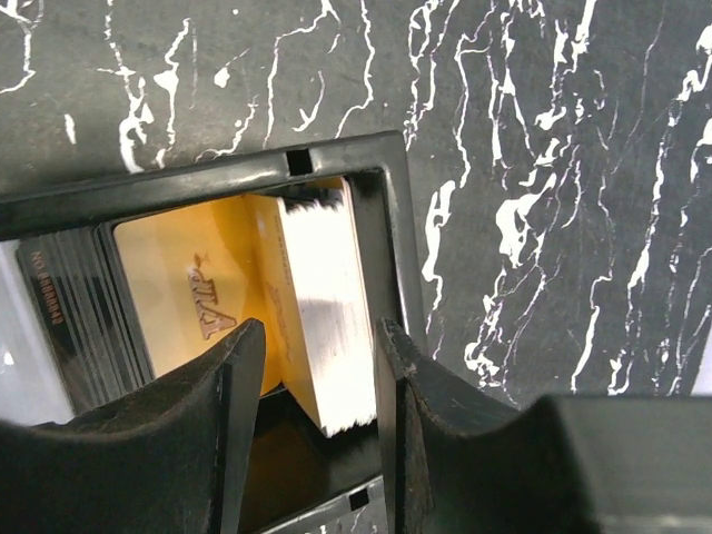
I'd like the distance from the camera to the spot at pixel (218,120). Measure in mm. About 193 mm
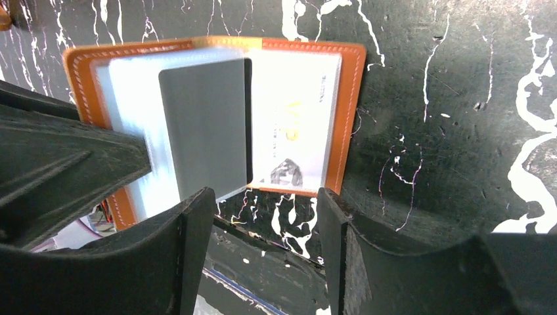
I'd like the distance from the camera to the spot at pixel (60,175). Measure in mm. About 126 mm
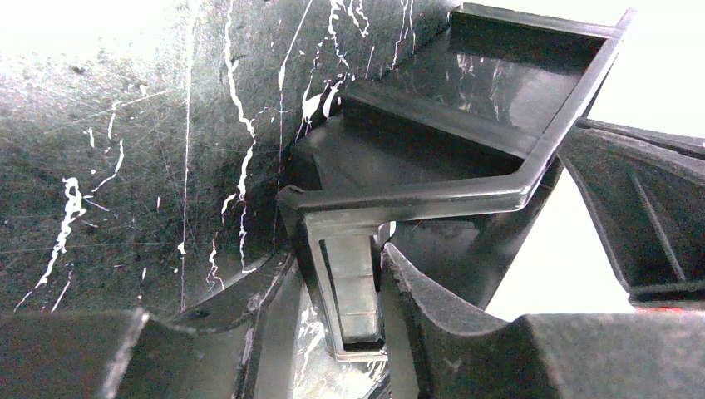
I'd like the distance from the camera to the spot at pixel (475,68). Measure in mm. About 150 mm
